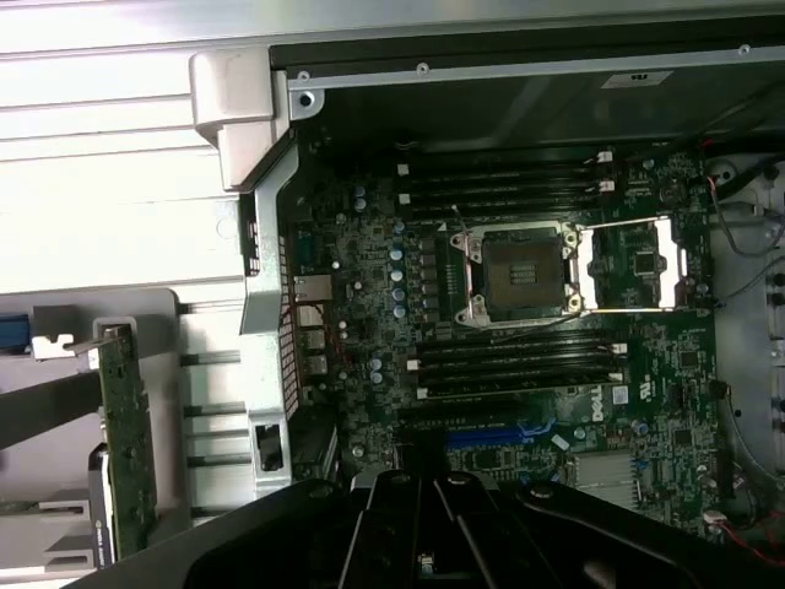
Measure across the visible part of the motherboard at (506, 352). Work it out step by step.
Actual size ≈ 24.2 cm
Edges: (499, 154), (511, 483)
Size in the image = sqrt((511 - 499)^2 + (483 - 154)^2) = 329 px
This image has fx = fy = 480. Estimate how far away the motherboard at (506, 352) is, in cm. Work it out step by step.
Depth = focal length * actual size / size in the image = 480 * 24.2 / 329 = 35.3 cm
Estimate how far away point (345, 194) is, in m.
0.349
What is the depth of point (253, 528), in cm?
8.6
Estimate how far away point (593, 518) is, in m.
0.092
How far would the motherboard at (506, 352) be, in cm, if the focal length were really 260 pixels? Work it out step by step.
Depth = focal length * actual size / size in the image = 260 * 24.2 / 329 = 19.1 cm
